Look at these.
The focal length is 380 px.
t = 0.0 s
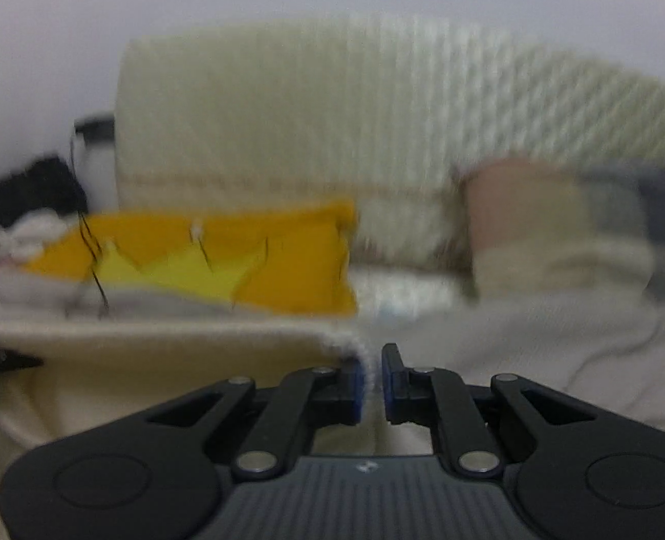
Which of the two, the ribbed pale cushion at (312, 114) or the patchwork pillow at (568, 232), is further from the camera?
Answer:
That's the ribbed pale cushion.
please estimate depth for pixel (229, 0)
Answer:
Close to 71.9 cm.
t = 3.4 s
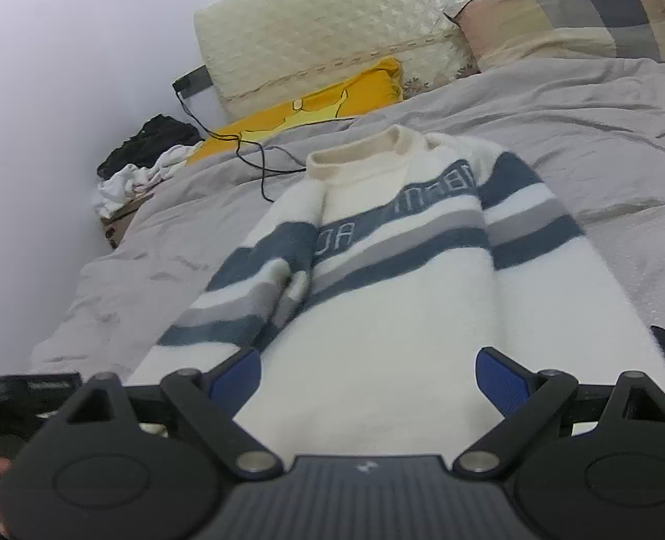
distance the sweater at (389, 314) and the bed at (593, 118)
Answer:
Somewhere around 49.0 cm.
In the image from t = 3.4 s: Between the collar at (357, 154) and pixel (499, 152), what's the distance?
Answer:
About 25.2 cm, straight-line.
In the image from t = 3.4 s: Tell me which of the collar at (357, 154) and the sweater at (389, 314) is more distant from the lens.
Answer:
That's the collar.
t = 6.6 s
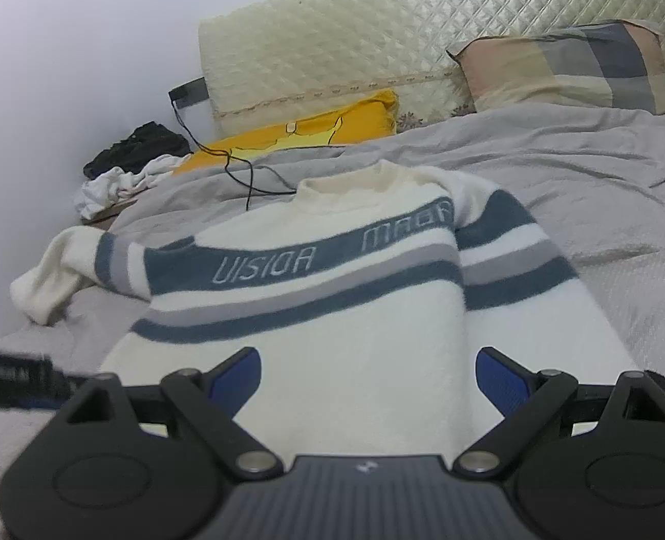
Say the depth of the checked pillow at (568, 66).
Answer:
About 75.1 cm.
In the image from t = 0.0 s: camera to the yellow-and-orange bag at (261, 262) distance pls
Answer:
Estimated at 59.5 cm.
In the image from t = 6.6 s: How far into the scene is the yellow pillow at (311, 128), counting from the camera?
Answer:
Roughly 94.9 cm.
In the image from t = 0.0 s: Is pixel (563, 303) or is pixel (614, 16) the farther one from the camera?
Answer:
The more distant is pixel (614, 16).
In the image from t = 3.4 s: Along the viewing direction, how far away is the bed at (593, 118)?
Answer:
46.6 cm, roughly.
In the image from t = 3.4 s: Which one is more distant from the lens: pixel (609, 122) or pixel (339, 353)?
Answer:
Pixel (609, 122) sits farther back.
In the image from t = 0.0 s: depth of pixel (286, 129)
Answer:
Estimated at 75.7 cm.
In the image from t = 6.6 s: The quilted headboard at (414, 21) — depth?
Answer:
Close to 91.6 cm.
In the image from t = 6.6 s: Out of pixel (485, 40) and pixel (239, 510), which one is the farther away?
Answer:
Looks like pixel (485, 40).
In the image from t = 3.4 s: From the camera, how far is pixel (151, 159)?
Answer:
Approximately 117.7 cm.
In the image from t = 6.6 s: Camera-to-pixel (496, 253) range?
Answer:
Roughly 34.9 cm from the viewpoint.
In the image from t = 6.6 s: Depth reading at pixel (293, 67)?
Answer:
I'd say 104.2 cm.
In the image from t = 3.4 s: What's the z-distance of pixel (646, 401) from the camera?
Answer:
Depth: 6.3 cm.
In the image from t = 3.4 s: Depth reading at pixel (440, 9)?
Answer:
It's 86.8 cm away.
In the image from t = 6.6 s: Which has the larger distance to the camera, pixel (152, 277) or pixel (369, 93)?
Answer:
Pixel (369, 93) is the more distant one.
